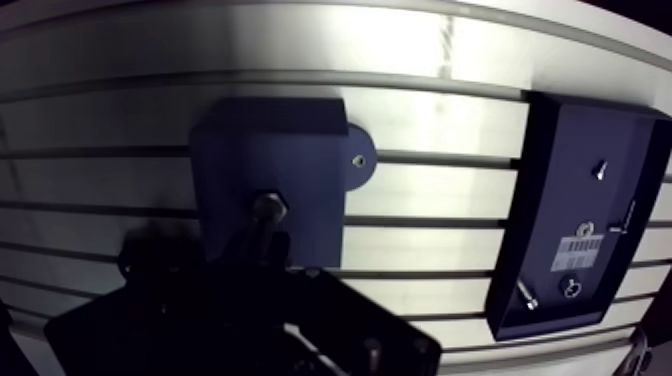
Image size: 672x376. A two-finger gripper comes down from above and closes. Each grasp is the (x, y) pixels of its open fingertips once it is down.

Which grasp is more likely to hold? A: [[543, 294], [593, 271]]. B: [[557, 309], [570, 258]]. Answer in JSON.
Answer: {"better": "A", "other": "blocked"}

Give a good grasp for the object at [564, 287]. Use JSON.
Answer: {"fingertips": [[541, 291], [594, 278]]}

